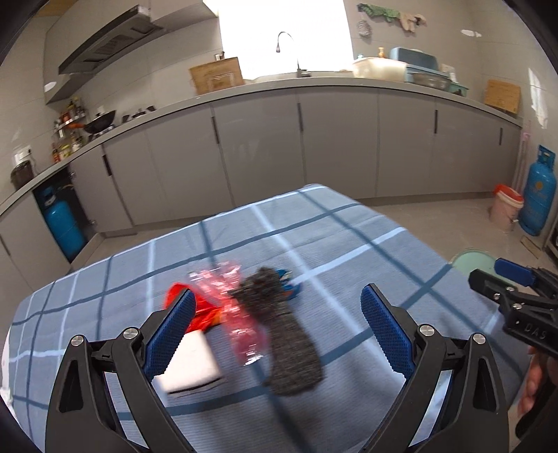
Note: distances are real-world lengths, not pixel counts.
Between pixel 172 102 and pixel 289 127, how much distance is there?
105.0 cm

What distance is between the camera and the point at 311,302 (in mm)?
228

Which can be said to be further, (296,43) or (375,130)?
(296,43)

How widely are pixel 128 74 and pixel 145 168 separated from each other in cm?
104.9

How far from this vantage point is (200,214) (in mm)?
1271

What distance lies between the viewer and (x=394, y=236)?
294 mm

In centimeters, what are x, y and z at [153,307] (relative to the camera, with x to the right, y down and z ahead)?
(-15.9, 10.2, 23.3)

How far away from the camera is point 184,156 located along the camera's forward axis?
1.058 meters

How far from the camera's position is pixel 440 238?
935 millimetres

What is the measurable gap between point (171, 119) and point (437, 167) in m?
1.598

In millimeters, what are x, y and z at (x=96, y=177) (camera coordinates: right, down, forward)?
(-1257, -355, 1078)

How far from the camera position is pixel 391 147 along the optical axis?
1013 millimetres

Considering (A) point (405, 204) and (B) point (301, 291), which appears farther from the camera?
(A) point (405, 204)

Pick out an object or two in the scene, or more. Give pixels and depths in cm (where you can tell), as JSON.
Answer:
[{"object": "red wrapper", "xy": [206, 313], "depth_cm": 21.0}, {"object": "clear red-tinted wrapper", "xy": [240, 324]}, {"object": "blue packet", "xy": [286, 280]}, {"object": "checked table", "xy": [348, 244], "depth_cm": 29.5}, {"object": "grey speckled cloth", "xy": [289, 334], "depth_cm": 15.9}]

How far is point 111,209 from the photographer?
1.231m

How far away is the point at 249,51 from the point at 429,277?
5.421 ft

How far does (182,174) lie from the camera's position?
1.116m

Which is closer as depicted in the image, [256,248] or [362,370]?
[362,370]
